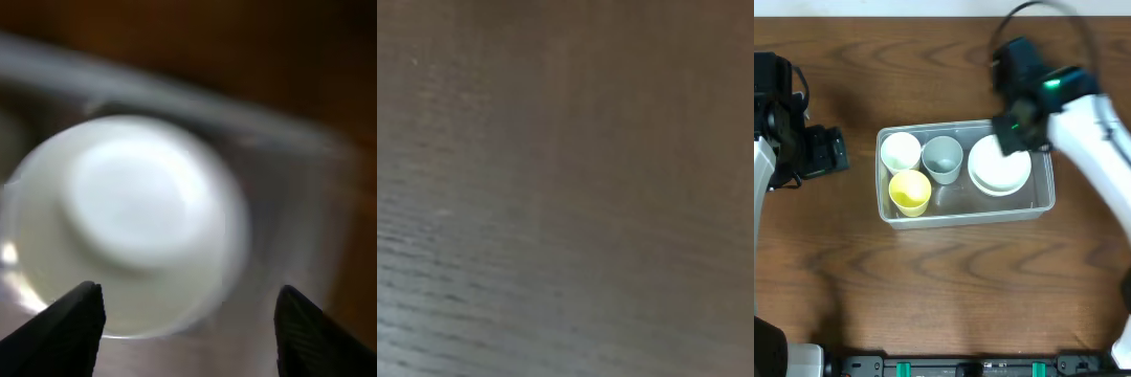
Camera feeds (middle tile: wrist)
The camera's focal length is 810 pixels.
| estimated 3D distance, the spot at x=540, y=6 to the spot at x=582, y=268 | 84 millimeters. |
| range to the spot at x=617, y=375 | 278 millimeters. |
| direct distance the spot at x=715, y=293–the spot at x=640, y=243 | 32 millimeters. |
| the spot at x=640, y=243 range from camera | 270 millimeters. |
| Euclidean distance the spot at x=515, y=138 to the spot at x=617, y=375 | 89 millimeters. |
